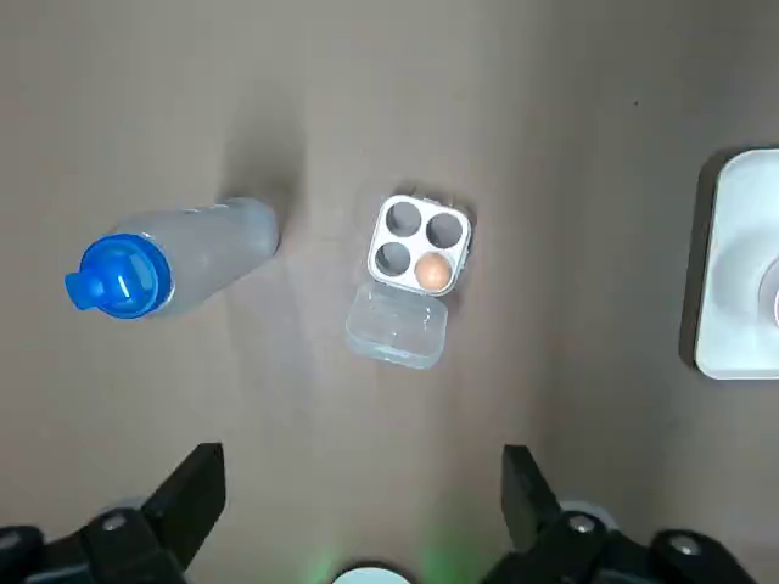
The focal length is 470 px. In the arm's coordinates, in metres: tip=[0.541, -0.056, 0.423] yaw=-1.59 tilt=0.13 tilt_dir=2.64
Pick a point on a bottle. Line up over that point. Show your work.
Bottle: at (161, 262)
Spot straight below the gripper: (410, 261)
Offset right in the picture ≈ -0.177 m
Offset up in the picture ≈ 0.031 m
Picture right, in the arm's axes = (cos(yaw), sin(yaw)) = (cos(-1.59), sin(-1.59)) = (-0.019, -1.000)
Picture up, in the arm's axes = (-sin(yaw), cos(yaw)) = (1.000, -0.019)
Move = offset right × picture right + offset up × picture up = -0.177 × (-0.019, -1.000) + 0.031 × (1.000, -0.019) = (0.034, 0.176) m
Goal = tip + move = (0.541, -0.056) + (0.034, 0.176) = (0.575, 0.120) m
Distance to move = √(0.034² + 0.176²) = 0.179 m
Lined up before moving (within 0.02 m)? 0.179 ≥ 0.02, so no
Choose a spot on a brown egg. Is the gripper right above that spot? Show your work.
Brown egg: at (433, 270)
Spot straight below the gripper: (410, 261)
Offset right in the picture ≈ 0.026 m
Offset up in the picture ≈ -0.007 m
Picture right, in the arm's axes = (cos(yaw), sin(yaw)) = (cos(-1.59), sin(-1.59)) = (-0.019, -1.000)
Picture up, in the arm's axes = (-sin(yaw), cos(yaw)) = (1.000, -0.019)
Move = offset right × picture right + offset up × picture up = 0.026 × (-0.019, -1.000) + (-0.007) × (1.000, -0.019) = (-0.007, -0.026) m
Goal = tip + move = (0.541, -0.056) + (-0.007, -0.026) = (0.534, -0.082) m
Distance to move = √((-0.007)² + (-0.026)²) = 0.027 m
Lined up (within 0.02 m)? 0.027 ≥ 0.02, so no
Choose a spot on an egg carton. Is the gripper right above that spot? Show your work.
Egg carton: at (415, 228)
Spot straight below the gripper: (410, 261)
Offset right in the picture ≈ 0.005 m
Offset up in the picture ≈ 0.036 m
Picture right, in the arm's axes = (cos(yaw), sin(yaw)) = (cos(-1.59), sin(-1.59)) = (-0.019, -1.000)
Picture up, in the arm's axes = (-sin(yaw), cos(yaw)) = (1.000, -0.019)
Move = offset right × picture right + offset up × picture up = 0.005 × (-0.019, -1.000) + 0.036 × (1.000, -0.019) = (0.036, -0.006) m
Goal = tip + move = (0.541, -0.056) + (0.036, -0.006) = (0.577, -0.062) m
Distance to move = √(0.036² + (-0.006)²) = 0.036 m
Lined up (within 0.02 m)? 0.036 ≥ 0.02, so no
